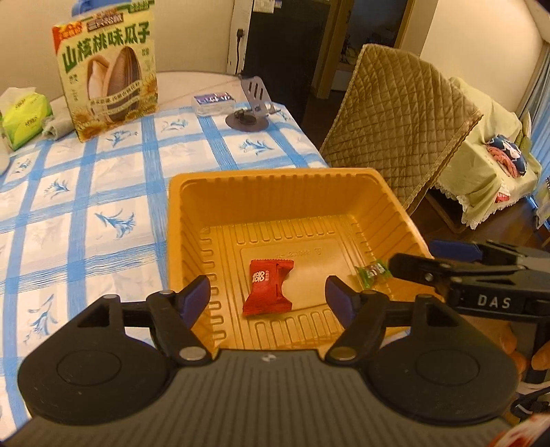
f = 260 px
**Ranking the green-wrapped candy located at (373, 272) and the spot at (353, 154) by distance from the camera, which comes out farther? Tell me briefly.**
Farther: the spot at (353, 154)

**What distance separates the orange plastic tray located at (275, 179) from the camera? Tell me briefly.**
Roughly 30.0 cm from the viewpoint.

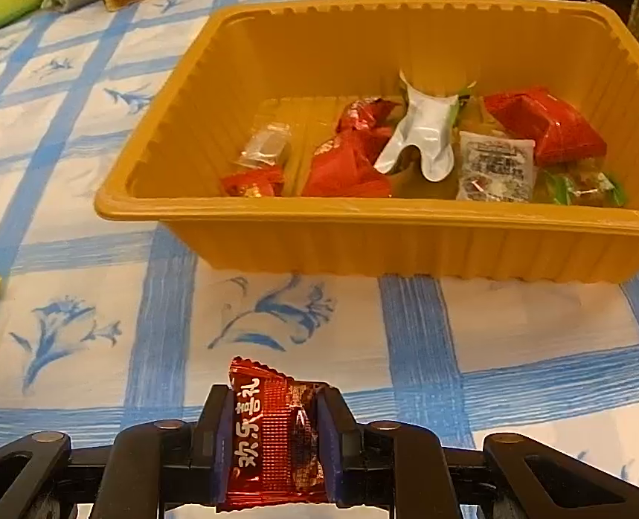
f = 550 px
**Ranking the orange plastic tray located at (425, 248) and the spot at (391, 16) by distance from the camera, which comes out farther? Tell me briefly.**
Farther: the spot at (391, 16)

**What distance separates the spot at (153, 203) from the camera? Tell me briefly.**
Roughly 21.6 cm from the viewpoint.

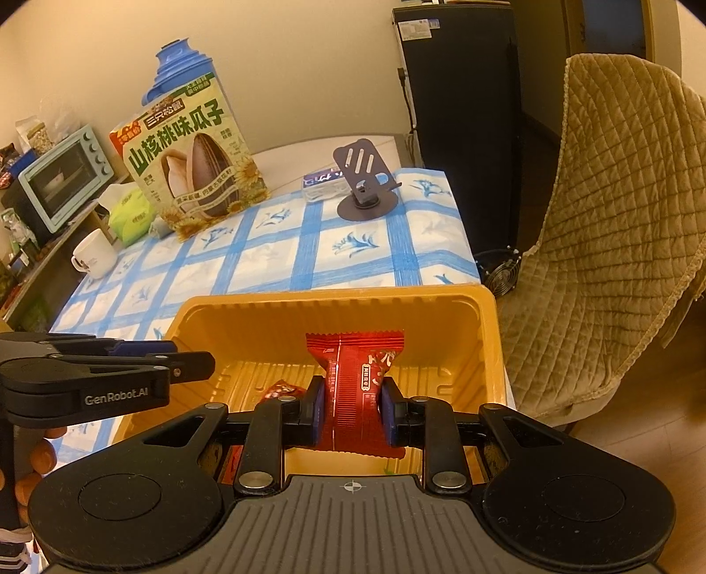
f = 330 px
**Ranking the red snack bar packet located at (355, 379) and the mug located at (92, 254) by distance from the camera, which comes out farther? Tell me briefly.**
Farther: the mug

**What distance separates the spot at (385, 311) from the camera? Tell me briefly.**
Roughly 24.3 cm from the viewpoint.

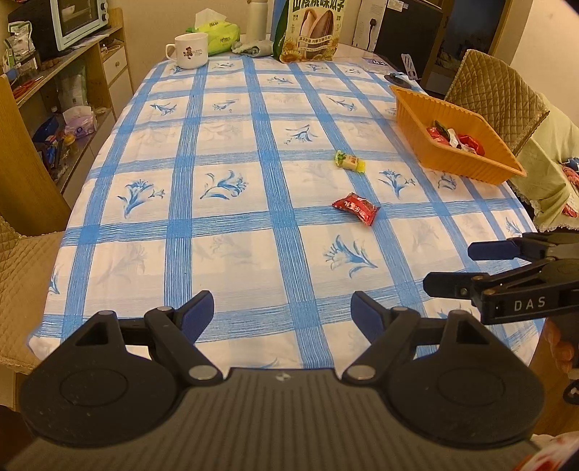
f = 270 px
**Ranking the spot at (127, 44) and the spot at (500, 207) by distance from the camera, which comes out farther? Tell me briefly.**
Farther: the spot at (127, 44)

**What distance separates the white mug located at (190, 50) from the camera? Tell me briefly.**
Roughly 51.2 cm from the viewpoint.

